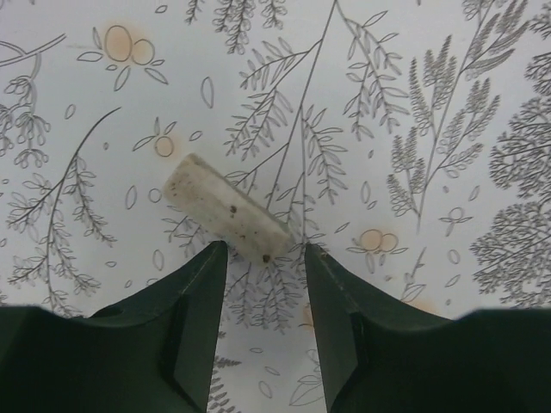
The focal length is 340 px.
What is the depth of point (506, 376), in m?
0.031
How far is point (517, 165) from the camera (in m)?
0.134
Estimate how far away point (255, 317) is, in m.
0.166
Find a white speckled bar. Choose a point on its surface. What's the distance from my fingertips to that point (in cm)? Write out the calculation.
Where the fingertips would meet: at (265, 250), depth ≈ 14.9 cm
White speckled bar: at (195, 188), depth ≈ 13.7 cm
Ahead = object depth - fingertip depth = 13.7 - 14.9 = -1.2 cm
Right of the fingertips ≈ -2.8 cm
Down from the fingertips ≈ -2.6 cm
Straight-line distance = sqrt(ahead^2 + right^2 + down^2) = sqrt((-1.2)^2 + (-2.8)^2 + (-2.6)^2) = 4.0 cm
